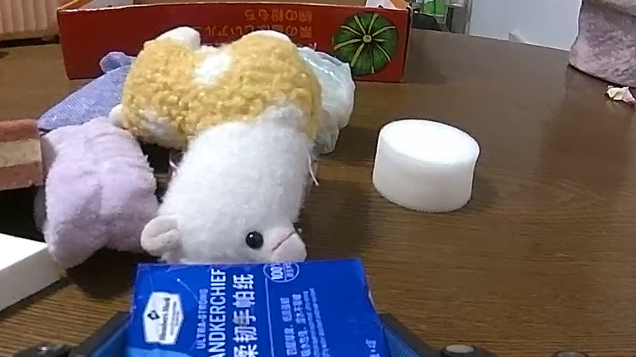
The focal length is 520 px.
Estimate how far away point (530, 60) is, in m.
0.551
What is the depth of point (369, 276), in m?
0.227
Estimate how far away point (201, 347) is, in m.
0.120
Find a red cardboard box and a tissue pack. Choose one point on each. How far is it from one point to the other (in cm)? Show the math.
Red cardboard box: at (356, 20), depth ≈ 41.8 cm
Tissue pack: at (233, 349), depth ≈ 12.0 cm
Difference across the image ≈ 21.2 cm
Depth difference = 41.8 − 12.0 = 29.8 cm
Distance = √(difference across the image² + depth difference²) = √(21.2² + 29.8²) = 36.6 cm
